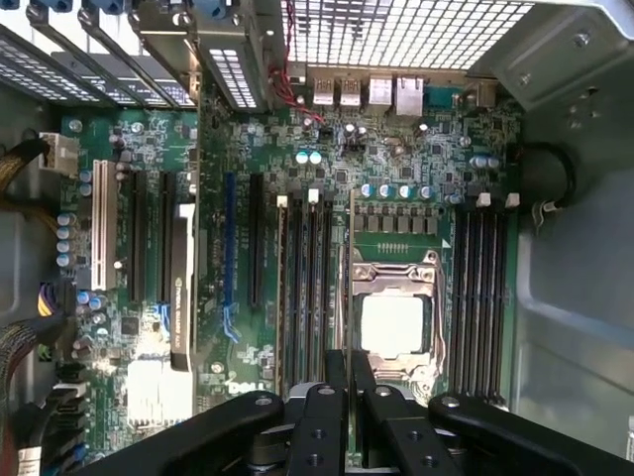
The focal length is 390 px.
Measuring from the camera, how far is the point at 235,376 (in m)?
0.274

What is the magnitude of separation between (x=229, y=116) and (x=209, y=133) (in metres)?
0.052

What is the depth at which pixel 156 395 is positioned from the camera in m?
0.264

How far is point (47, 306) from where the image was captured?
0.232 m

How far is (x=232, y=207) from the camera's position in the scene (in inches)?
10.70

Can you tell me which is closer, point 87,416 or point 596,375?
point 596,375

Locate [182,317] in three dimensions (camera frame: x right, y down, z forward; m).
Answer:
(-0.069, 0.039, 0.202)

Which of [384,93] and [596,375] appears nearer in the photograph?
[596,375]

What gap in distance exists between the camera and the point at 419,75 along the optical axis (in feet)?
0.791

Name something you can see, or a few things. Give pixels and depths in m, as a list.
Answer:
- silver CPU socket (394, 323): 0.270 m

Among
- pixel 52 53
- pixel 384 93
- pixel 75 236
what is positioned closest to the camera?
pixel 52 53

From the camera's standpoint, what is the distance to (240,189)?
27.1cm

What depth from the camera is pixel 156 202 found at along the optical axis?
26.8 cm

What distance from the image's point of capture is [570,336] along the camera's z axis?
8.88 inches

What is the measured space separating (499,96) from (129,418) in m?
0.339

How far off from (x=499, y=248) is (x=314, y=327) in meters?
0.142

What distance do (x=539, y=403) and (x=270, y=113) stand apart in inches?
10.33

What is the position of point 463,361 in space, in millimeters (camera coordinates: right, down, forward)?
(106, 85, 279)
